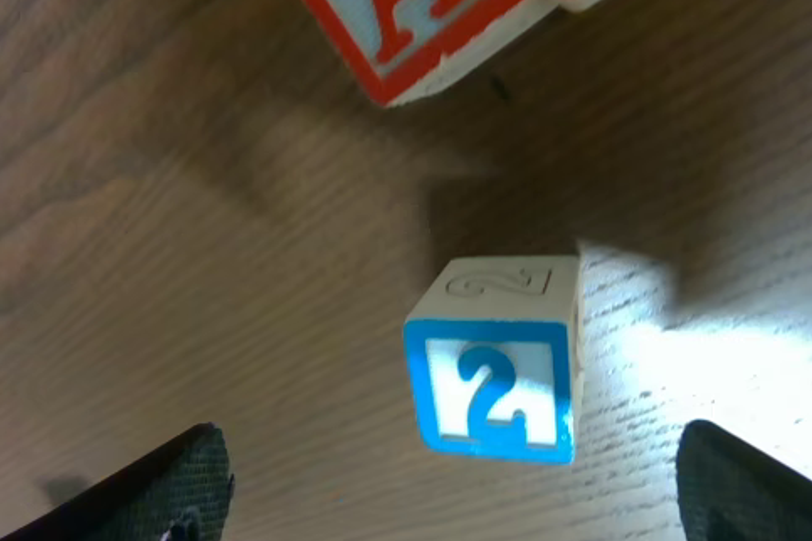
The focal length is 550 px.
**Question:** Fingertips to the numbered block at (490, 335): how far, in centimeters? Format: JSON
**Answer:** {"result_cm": 2.5}

